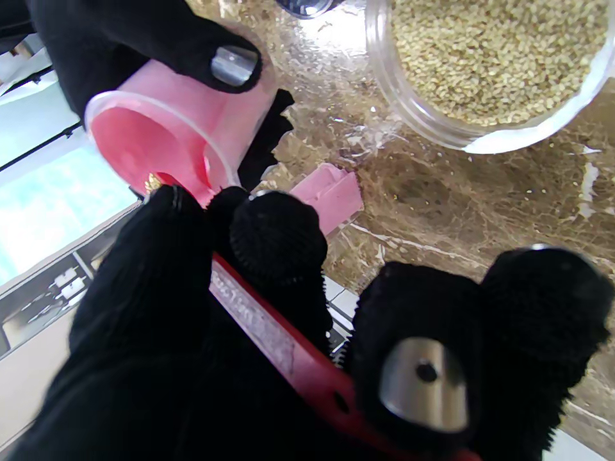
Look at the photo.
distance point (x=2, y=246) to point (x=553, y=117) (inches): 117.6
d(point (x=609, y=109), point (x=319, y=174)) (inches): 9.3
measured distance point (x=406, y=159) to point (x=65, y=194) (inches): 109.3
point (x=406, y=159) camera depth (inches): 11.7
